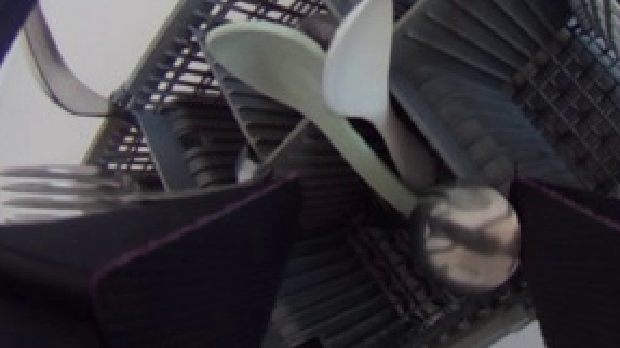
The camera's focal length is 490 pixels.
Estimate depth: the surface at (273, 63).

0.11 m

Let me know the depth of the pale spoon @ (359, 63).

0.11 m

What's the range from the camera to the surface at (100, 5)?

0.45 m

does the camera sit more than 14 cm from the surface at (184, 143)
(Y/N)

Y

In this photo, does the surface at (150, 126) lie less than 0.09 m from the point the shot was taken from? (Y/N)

N

